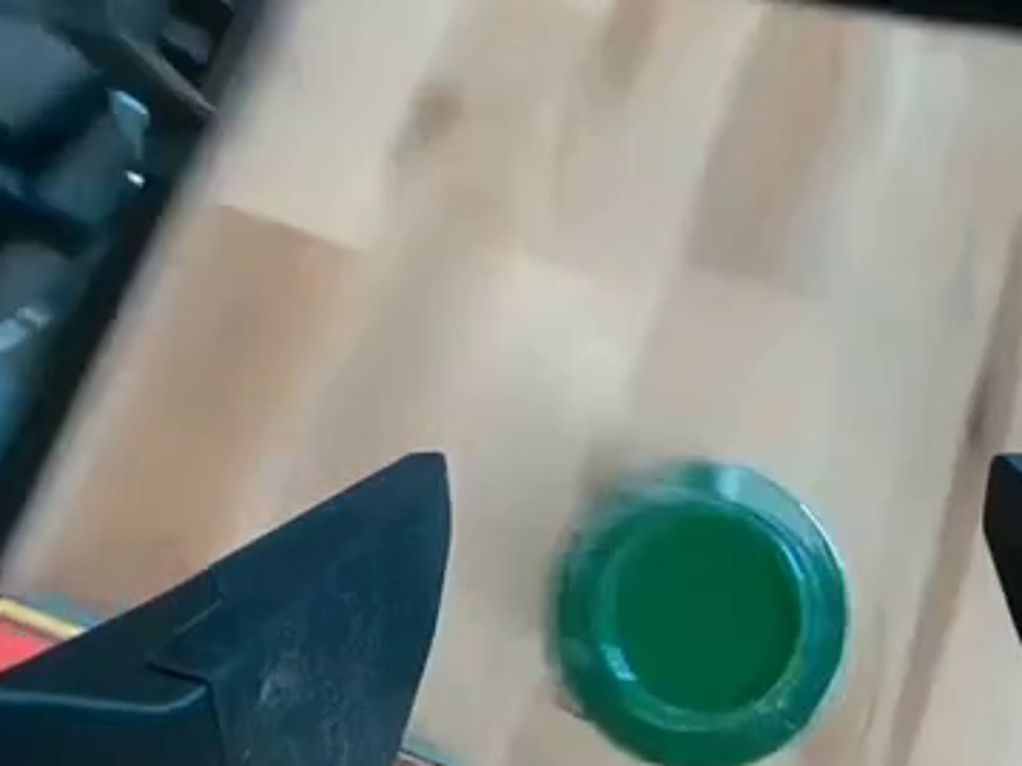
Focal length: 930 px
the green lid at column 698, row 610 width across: 43 mm
